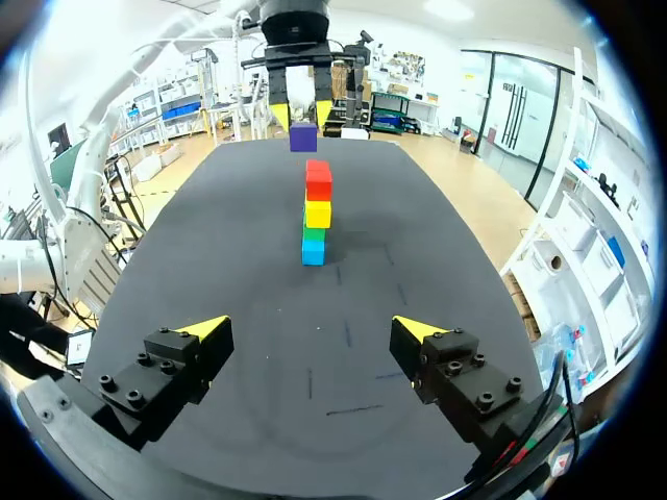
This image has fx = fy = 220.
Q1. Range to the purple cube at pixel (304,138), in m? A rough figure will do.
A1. 0.22

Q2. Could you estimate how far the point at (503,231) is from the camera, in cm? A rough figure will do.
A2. 167

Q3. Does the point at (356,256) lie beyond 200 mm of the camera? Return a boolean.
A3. True

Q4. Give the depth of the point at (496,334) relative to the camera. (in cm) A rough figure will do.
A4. 22

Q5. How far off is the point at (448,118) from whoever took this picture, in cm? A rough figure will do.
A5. 391

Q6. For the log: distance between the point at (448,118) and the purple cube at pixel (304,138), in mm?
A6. 5552

